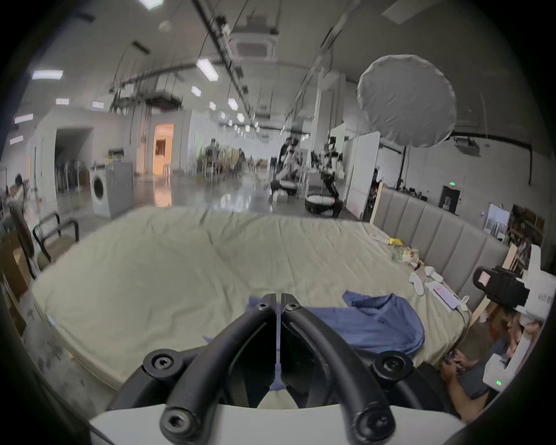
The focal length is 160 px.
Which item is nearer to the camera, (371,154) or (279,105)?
(371,154)

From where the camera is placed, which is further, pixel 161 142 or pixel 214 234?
pixel 161 142

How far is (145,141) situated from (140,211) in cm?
728.6

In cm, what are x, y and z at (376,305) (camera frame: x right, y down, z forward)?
(32.3, 27.1, 43.8)

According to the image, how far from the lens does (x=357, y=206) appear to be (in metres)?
3.097

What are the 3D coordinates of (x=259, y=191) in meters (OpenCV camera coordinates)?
(-0.541, -0.902, 4.551)

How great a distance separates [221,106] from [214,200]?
564.6 cm

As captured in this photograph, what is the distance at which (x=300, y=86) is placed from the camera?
18.222ft

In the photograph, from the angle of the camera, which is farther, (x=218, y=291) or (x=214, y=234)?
(x=214, y=234)

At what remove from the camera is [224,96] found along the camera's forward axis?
5715 mm

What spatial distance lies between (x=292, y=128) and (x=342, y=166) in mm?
4129

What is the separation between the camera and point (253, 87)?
6.078 meters

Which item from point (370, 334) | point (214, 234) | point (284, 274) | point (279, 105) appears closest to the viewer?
point (370, 334)

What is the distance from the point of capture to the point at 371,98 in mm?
928

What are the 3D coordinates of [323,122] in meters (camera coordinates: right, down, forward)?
(1.689, -3.749, 5.237)

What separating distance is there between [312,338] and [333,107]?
274.72 inches

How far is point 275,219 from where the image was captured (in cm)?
111.2

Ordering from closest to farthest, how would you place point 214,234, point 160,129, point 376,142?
point 214,234 → point 376,142 → point 160,129

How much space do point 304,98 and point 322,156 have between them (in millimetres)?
5374

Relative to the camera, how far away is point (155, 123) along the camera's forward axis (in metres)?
5.031

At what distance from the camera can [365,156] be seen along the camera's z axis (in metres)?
2.837

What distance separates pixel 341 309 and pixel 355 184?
334.8 cm

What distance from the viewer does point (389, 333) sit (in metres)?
0.334
